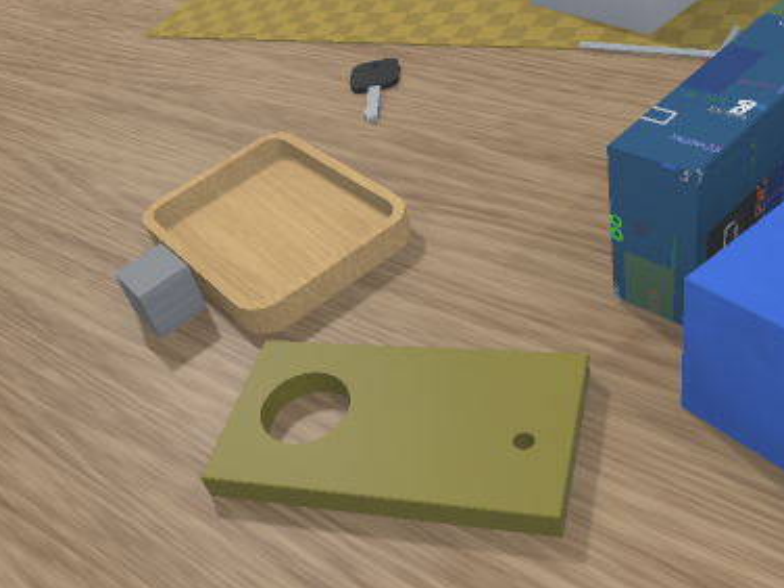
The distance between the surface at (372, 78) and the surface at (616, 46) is 13 cm.
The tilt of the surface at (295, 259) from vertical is 90°.
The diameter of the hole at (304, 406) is 3 cm.
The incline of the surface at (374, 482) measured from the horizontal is 0°.
